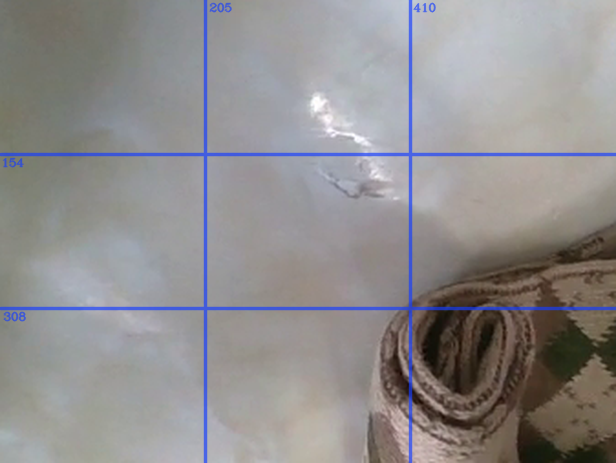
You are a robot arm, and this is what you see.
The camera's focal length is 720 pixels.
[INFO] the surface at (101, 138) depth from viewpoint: 11 cm
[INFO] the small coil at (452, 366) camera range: 13 cm
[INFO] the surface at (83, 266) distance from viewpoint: 12 cm
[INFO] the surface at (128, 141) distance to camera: 11 cm
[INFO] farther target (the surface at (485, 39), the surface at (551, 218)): the surface at (551, 218)
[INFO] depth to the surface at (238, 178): 12 cm
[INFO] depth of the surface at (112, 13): 10 cm
